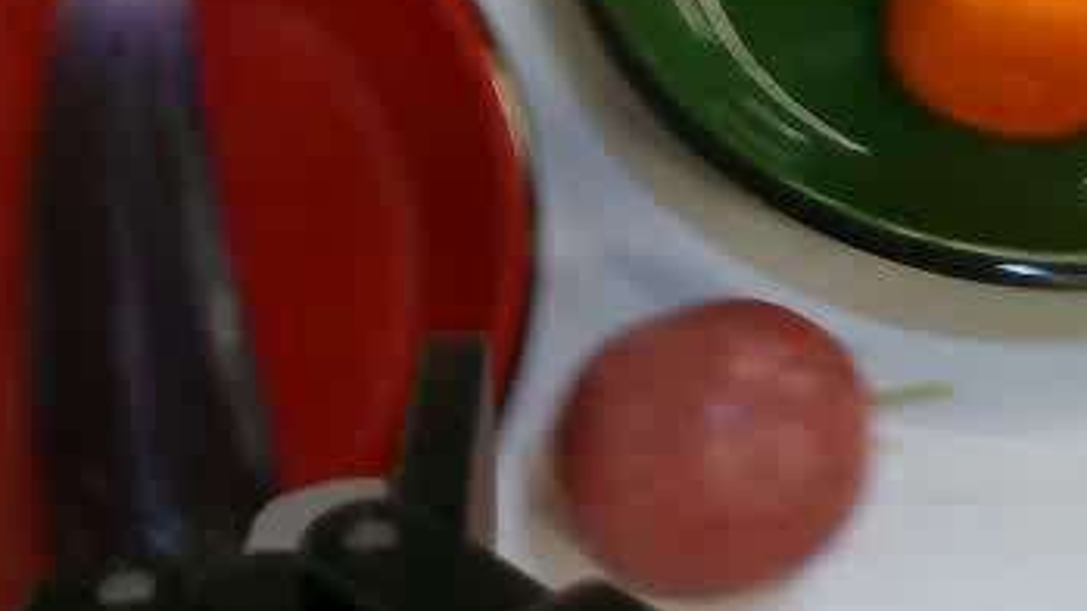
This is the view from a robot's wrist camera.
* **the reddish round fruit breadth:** 6 cm
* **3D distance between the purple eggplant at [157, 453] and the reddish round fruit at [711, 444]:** 11 cm
